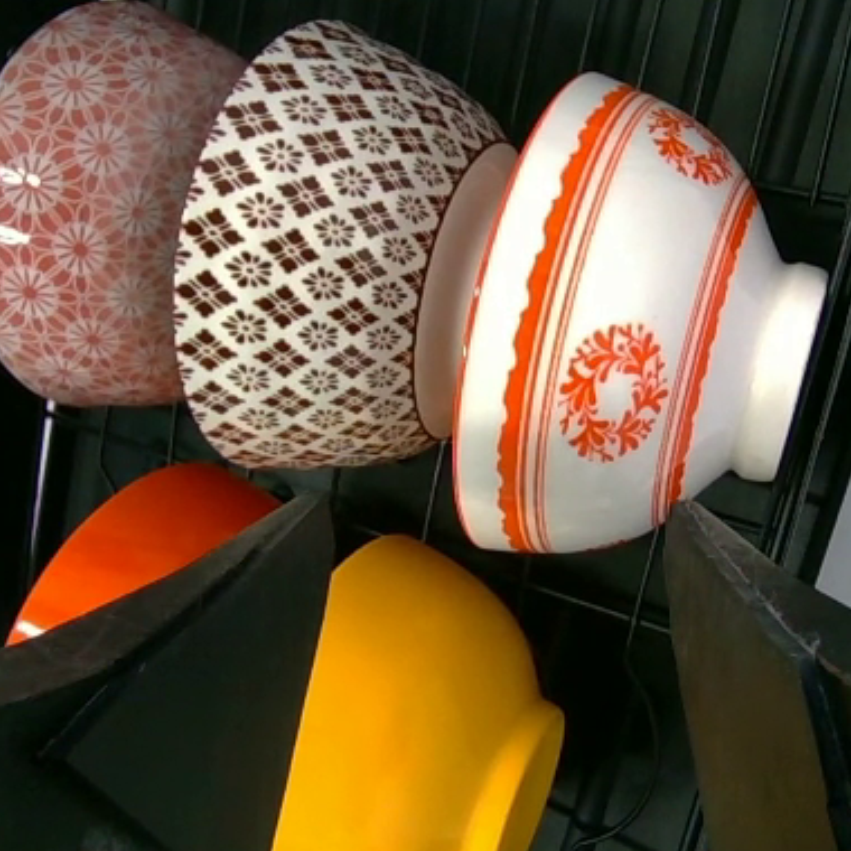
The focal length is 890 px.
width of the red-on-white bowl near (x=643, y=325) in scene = 6.9 centimeters.
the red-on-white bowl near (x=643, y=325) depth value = 16.3 centimeters.
